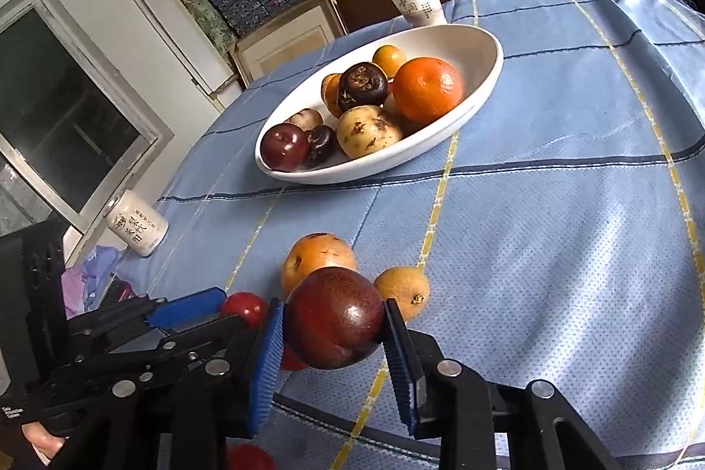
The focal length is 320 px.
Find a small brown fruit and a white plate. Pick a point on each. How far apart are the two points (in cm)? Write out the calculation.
Small brown fruit: at (403, 284), depth ≈ 14.5 cm
White plate: at (475, 51), depth ≈ 25.0 cm
Gap in the image plane ≈ 21.8 cm
Depth gap = 25.0 - 14.5 = 10.5 cm
Distance = sqrt(gap in the image plane^2 + depth gap^2) = sqrt(21.8^2 + 10.5^2) = 24.2 cm
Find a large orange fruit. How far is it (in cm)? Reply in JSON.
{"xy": [426, 84], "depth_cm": 17.7}
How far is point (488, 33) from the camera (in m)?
0.229
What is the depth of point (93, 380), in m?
0.111
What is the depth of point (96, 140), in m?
1.122
